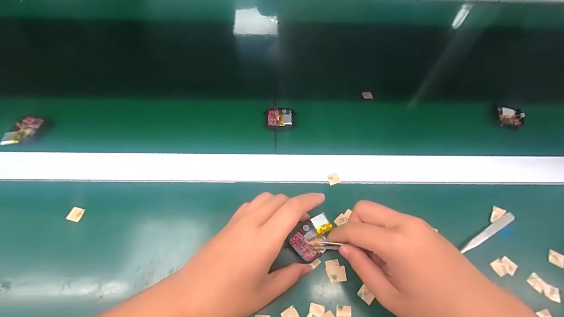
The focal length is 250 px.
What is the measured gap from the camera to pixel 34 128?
1.116 ft

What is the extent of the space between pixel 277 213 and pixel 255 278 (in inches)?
2.24

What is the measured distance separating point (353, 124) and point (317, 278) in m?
0.224

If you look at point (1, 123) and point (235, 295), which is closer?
point (235, 295)

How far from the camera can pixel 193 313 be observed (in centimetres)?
19.3

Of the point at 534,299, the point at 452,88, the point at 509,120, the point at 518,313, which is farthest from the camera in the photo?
the point at 452,88

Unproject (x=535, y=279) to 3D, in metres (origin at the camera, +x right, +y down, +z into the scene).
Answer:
(0.277, 0.132, 0.268)

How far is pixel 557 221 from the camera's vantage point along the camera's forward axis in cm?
34.7

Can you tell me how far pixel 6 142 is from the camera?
31.4 cm

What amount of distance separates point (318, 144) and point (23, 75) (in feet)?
4.607

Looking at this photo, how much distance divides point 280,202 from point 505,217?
0.908 feet

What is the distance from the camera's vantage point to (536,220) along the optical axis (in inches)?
14.13

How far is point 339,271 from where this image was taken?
266mm

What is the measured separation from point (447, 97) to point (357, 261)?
78.7cm

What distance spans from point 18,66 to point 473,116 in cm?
160.0

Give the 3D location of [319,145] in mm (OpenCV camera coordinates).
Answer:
(55, -19, 363)

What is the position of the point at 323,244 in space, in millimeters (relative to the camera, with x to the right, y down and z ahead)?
(45, 95, 270)

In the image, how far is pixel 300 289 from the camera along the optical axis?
25.8cm

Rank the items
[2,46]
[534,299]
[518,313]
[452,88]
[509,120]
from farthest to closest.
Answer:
[2,46], [452,88], [509,120], [534,299], [518,313]

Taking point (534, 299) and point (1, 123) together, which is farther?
point (1, 123)

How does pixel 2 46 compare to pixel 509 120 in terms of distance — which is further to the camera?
pixel 2 46

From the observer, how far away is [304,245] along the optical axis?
0.884 ft

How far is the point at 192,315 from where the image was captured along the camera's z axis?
192 mm
